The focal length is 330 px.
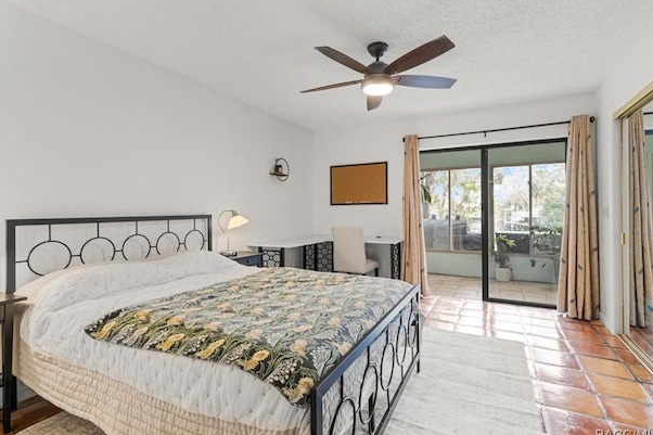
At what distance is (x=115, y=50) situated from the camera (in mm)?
2727

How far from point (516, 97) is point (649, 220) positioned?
194cm

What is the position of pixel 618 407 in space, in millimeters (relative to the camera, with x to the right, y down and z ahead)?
(1819, 1180, 2030)

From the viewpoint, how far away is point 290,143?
16.5ft

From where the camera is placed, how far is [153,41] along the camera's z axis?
8.58 ft

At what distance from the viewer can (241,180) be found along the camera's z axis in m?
4.07

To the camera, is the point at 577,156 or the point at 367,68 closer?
the point at 367,68

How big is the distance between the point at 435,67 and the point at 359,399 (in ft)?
9.32

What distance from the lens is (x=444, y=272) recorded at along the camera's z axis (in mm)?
5886

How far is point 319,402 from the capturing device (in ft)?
3.59

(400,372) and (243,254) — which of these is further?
(243,254)

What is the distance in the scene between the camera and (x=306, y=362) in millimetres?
1184

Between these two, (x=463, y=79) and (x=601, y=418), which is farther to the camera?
(x=463, y=79)

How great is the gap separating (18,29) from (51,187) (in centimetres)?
105

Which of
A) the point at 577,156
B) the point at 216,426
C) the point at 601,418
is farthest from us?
the point at 577,156

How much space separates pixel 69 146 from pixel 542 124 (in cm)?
487

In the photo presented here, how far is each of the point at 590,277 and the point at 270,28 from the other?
13.6ft

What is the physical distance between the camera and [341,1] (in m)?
2.10

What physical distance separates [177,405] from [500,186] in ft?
14.5

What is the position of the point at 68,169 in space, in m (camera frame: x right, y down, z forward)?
(-1.91, -0.35, 2.44)

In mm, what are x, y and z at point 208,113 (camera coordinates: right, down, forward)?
(-1284, -1139, 3593)

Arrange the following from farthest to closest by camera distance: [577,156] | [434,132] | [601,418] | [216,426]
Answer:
[434,132] → [577,156] → [601,418] → [216,426]

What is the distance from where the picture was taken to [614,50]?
275 centimetres
